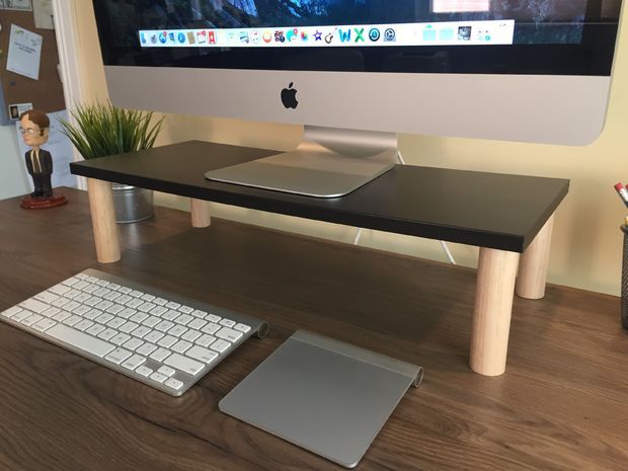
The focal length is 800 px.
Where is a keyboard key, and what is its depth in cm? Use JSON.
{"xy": [80, 339], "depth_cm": 93.1}
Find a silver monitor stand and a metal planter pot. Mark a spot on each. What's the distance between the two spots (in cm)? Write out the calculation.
Silver monitor stand: at (318, 164), depth ≈ 104.0 cm
Metal planter pot: at (132, 203), depth ≈ 130.0 cm
Gap in the image plane ≈ 30.6 cm
Depth gap = 130.0 - 104.0 = 26.0 cm
Straight-line distance = √(gap in the image plane² + depth gap²) = √(30.6² + 26.0²) = 40.2 cm
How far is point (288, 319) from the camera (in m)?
0.988
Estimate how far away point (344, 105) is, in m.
0.979
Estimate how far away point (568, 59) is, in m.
0.850
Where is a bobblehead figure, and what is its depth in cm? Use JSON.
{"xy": [38, 160], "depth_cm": 135.1}
